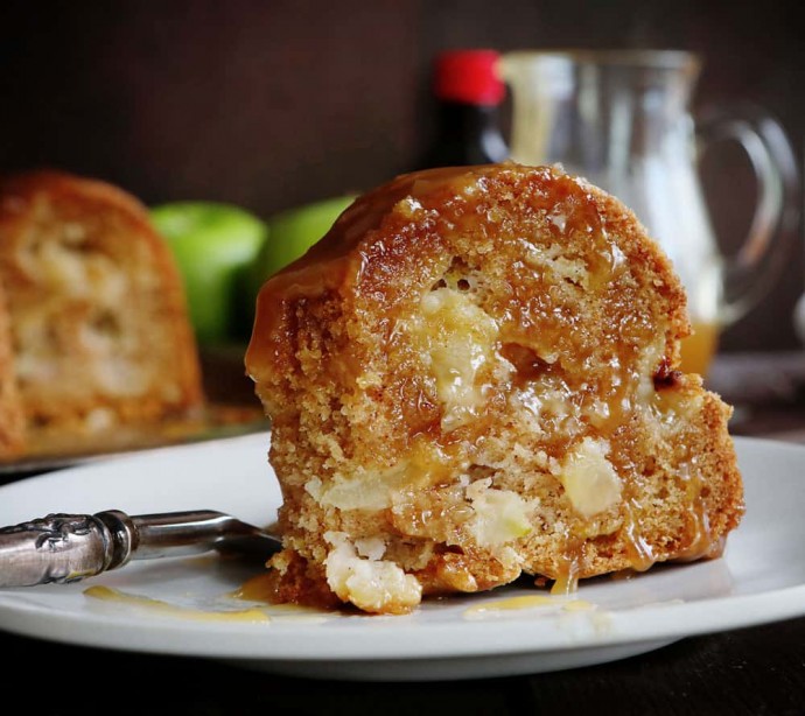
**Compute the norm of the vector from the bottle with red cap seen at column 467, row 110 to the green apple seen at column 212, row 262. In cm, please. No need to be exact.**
around 15 centimeters

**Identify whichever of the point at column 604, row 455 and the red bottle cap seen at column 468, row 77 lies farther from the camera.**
the red bottle cap seen at column 468, row 77

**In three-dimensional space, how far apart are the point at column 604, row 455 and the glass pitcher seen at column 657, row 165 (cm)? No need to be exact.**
around 29 centimeters

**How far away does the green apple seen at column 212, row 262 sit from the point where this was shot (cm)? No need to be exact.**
around 90 centimeters

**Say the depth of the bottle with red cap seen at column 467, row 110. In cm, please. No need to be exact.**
around 94 centimeters

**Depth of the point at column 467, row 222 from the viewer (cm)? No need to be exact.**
around 56 centimeters

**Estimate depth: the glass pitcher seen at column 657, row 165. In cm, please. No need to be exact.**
around 84 centimeters

